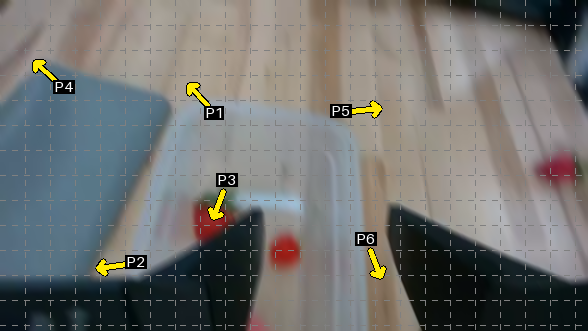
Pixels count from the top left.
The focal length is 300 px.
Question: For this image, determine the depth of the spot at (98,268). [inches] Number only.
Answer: 8.4

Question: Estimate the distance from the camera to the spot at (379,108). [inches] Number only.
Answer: 13.3

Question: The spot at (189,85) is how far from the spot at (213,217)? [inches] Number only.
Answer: 6.0

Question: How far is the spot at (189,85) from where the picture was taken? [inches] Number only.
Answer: 11.8

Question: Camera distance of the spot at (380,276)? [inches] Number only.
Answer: 10.0

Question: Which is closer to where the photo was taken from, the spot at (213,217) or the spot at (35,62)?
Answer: spot at (213,217)

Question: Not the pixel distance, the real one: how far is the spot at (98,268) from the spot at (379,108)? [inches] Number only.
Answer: 11.9

